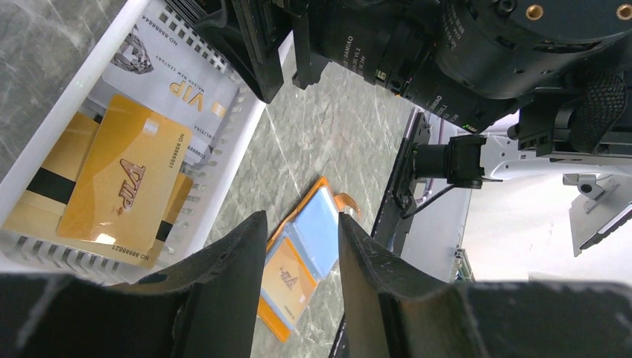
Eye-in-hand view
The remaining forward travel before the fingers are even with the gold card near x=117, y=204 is 2.9cm.
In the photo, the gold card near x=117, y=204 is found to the left of the gripper.
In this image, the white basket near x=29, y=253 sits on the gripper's left.
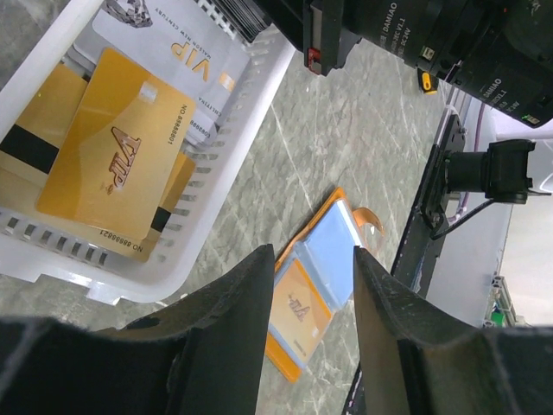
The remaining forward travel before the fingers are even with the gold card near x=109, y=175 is 5.0cm.
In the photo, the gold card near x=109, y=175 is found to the left of the gripper.
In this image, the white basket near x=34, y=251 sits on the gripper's left.
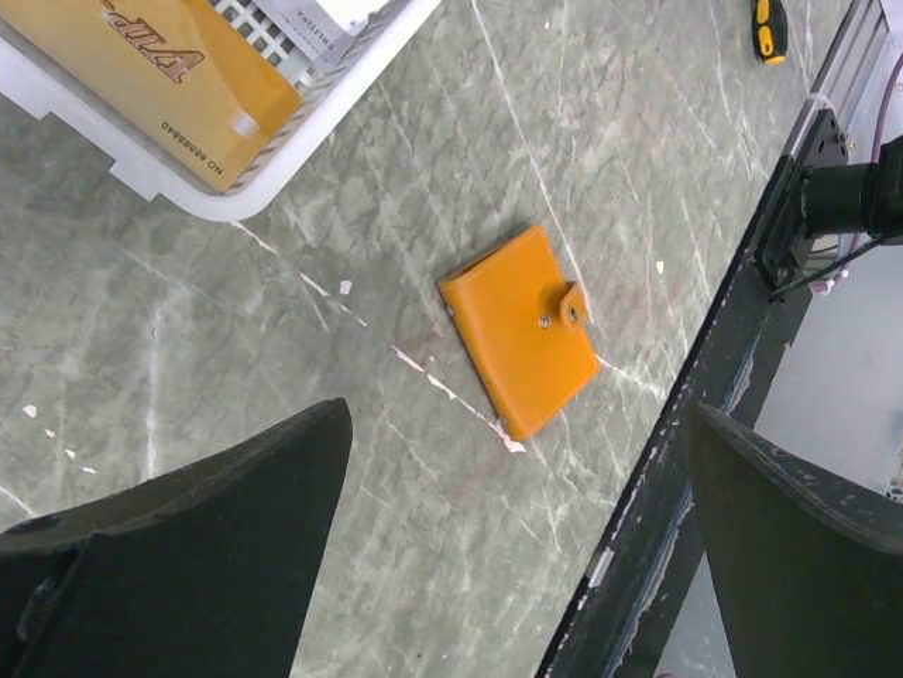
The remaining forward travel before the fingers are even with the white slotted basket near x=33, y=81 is 9.2cm.
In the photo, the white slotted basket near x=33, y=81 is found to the left of the gripper.
